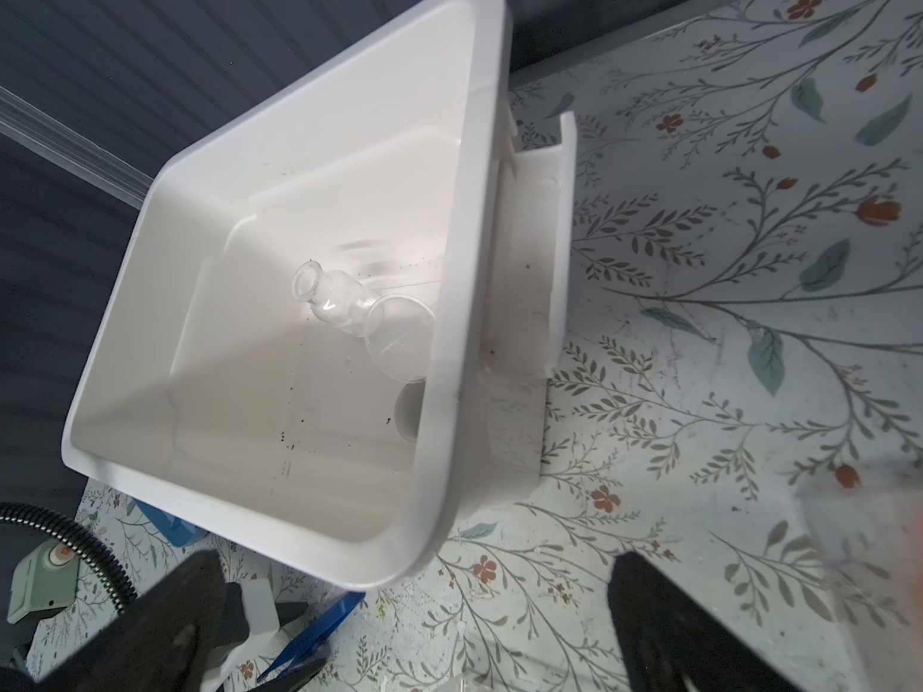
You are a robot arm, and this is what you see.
Along the direction of approach, how far does the white bin at column 230, row 416 lie ahead of the tips?
[A] 0.250 m
[B] 0.511 m
[A] 0.250 m
With respect to the gripper, is the white bin at column 230, row 416 located on the left or on the right?
[A] left
[B] right
[A] left
